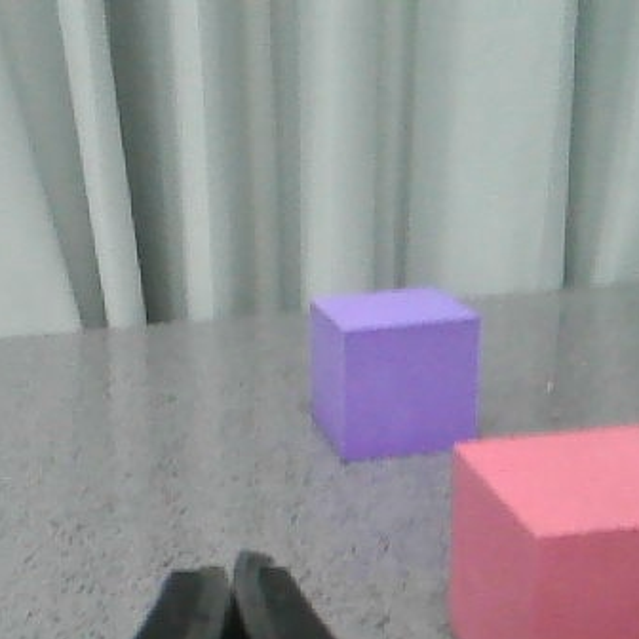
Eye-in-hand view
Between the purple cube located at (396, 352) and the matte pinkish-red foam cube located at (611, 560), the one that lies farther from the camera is the purple cube.
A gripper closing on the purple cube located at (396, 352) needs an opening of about 7.8 centimetres.
